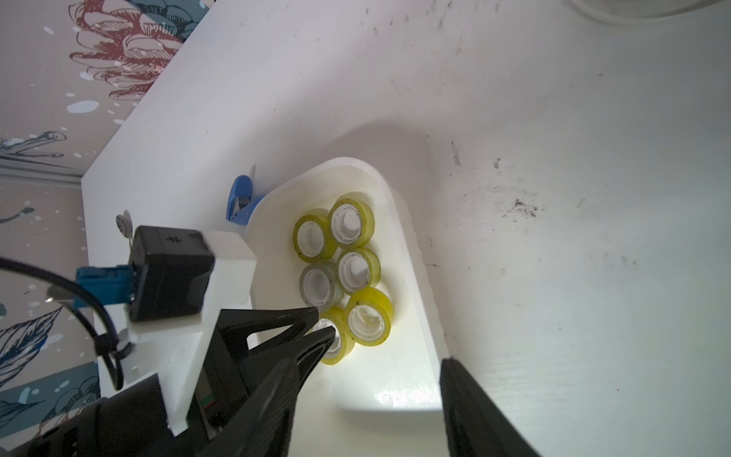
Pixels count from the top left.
Input: Determine the physical width of the yellow roll at x=369, y=310.
A: 0.14 m
B: 0.04 m
C: 0.06 m
D: 0.10 m
Output: B
